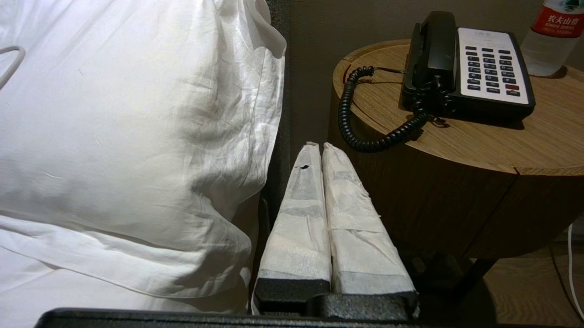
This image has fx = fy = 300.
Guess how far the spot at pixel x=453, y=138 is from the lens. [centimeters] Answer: Looks like 37.0 centimetres.
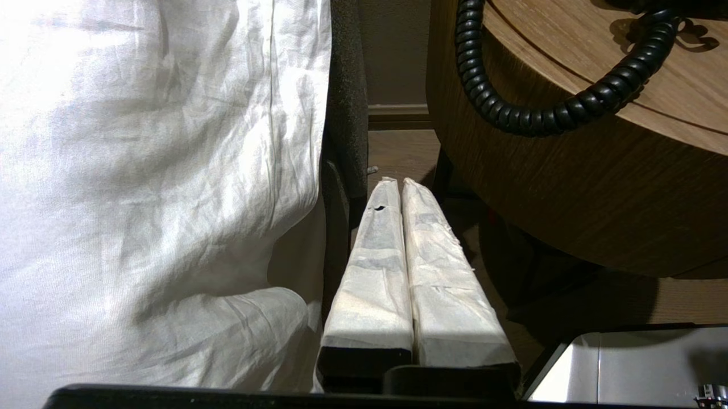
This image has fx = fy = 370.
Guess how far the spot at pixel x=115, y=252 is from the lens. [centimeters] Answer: Looks like 14.6 centimetres.
